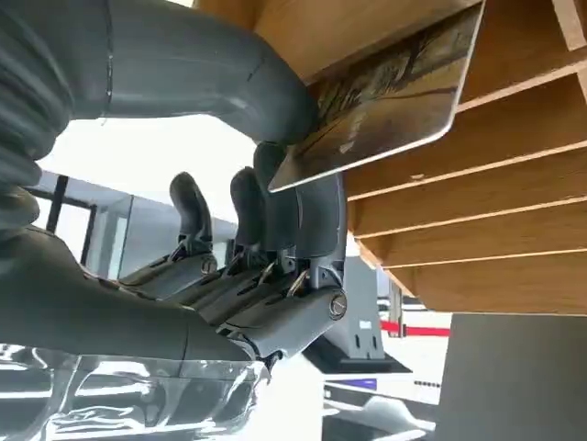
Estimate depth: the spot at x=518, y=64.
9.7 cm
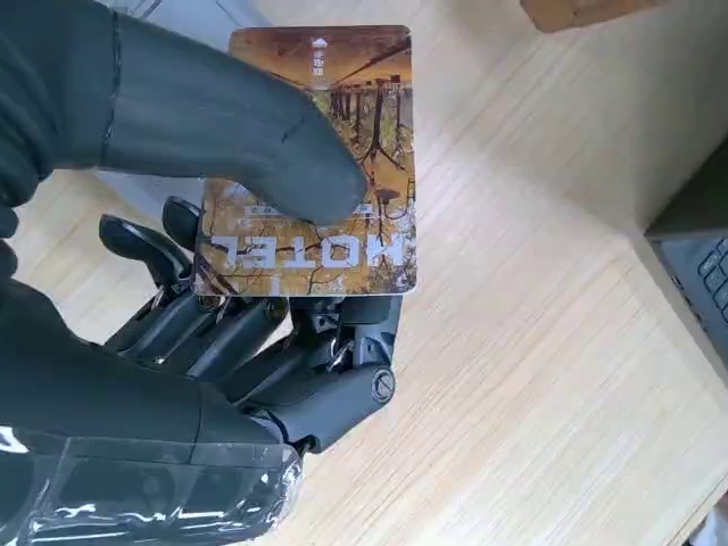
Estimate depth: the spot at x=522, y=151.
27.1 cm
